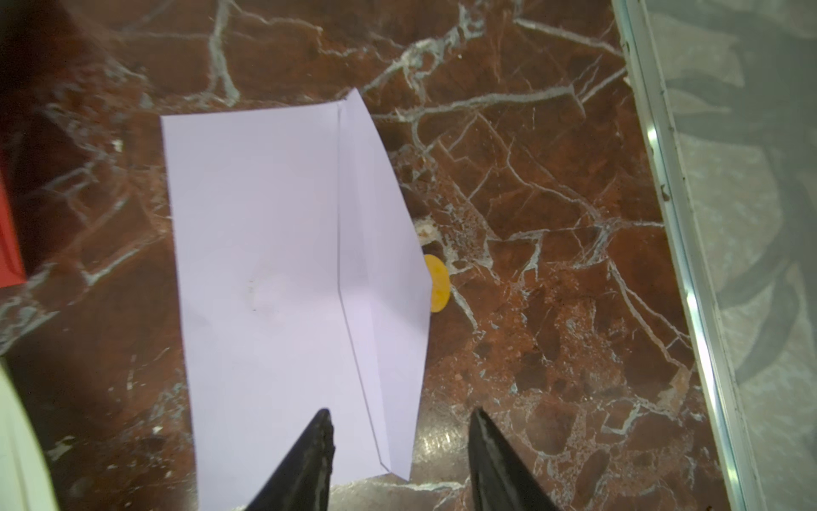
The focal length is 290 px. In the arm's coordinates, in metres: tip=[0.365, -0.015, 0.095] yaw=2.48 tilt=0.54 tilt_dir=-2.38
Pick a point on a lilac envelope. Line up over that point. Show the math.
Lilac envelope: pixel (256, 266)
Spot straight below the gripper: (388, 352)
Gap right in the picture ~ -0.082 m
Gap up in the picture ~ 0.052 m
Picture right, in the arm's axes = (cos(yaw), sin(yaw)) = (cos(2.48), sin(2.48)) = (-0.789, 0.614)
Picture up, in the arm's axes = (-sin(yaw), cos(yaw)) = (-0.614, -0.789)
Move = gap right * picture right + gap up * picture up = -0.082 * (-0.789, 0.614) + 0.052 * (-0.614, -0.789) = (0.033, -0.091) m
New position = tip + move = (0.365, -0.015) + (0.033, -0.091) = (0.398, -0.106) m
Distance to move = sqrt(0.033**2 + (-0.091)**2) = 0.097 m
Already lined up (within 0.02 m)? 0.097 >= 0.02, so no
